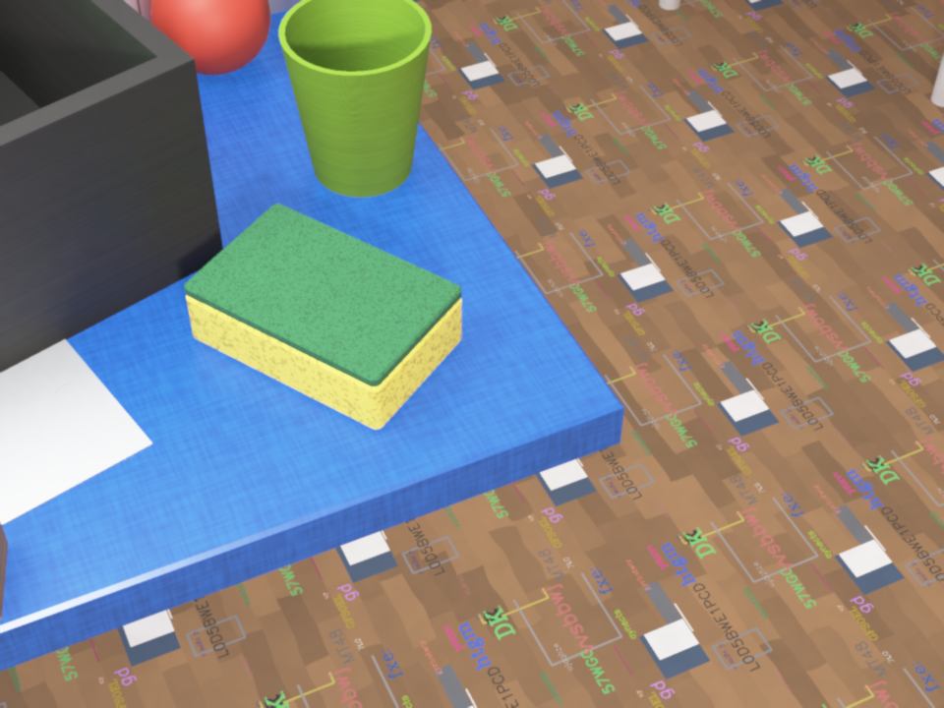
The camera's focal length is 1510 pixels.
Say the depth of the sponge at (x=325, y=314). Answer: 0.682m
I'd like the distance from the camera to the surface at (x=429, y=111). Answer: 1.848m
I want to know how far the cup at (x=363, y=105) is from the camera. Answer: 0.738m
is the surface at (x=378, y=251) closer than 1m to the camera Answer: yes
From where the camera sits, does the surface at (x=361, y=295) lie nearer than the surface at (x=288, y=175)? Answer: yes
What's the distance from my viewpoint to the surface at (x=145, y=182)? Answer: 0.694m
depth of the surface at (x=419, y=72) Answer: 0.745m
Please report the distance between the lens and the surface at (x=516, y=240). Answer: 1.689m
